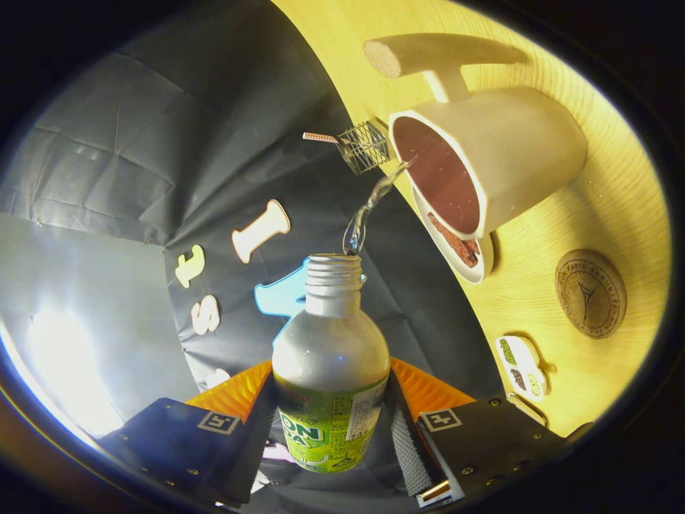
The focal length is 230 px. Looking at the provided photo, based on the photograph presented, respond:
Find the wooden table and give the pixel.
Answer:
(610, 207)

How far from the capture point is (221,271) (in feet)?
2.863

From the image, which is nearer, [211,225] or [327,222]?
[327,222]

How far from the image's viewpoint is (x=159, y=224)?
3.334 ft

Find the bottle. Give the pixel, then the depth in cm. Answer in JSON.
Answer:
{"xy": [330, 370], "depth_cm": 8.8}

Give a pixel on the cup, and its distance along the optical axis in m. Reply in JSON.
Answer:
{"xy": [496, 157], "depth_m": 0.061}

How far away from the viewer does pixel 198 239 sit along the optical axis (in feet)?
3.270

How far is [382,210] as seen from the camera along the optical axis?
0.647 meters

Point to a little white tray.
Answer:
(523, 365)

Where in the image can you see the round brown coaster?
(590, 293)

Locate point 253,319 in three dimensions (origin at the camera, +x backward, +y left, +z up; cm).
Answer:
(-74.9, 30.9, -24.9)

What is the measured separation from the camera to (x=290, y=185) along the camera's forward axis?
80.4 cm

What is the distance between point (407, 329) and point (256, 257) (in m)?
0.577

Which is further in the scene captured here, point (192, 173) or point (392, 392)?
point (192, 173)

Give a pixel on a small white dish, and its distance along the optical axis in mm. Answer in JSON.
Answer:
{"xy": [464, 249], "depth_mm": 282}

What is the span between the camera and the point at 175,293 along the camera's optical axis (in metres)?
1.022

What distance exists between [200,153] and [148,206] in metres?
0.500

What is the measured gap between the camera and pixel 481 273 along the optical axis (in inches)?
10.61

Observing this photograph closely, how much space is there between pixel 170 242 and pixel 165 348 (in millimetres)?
707

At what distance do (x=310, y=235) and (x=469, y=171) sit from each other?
676 millimetres

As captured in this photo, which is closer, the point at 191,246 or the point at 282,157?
the point at 282,157

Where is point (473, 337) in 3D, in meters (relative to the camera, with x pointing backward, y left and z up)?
(-0.482, -0.327, -0.222)

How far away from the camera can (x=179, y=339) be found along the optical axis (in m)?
0.948
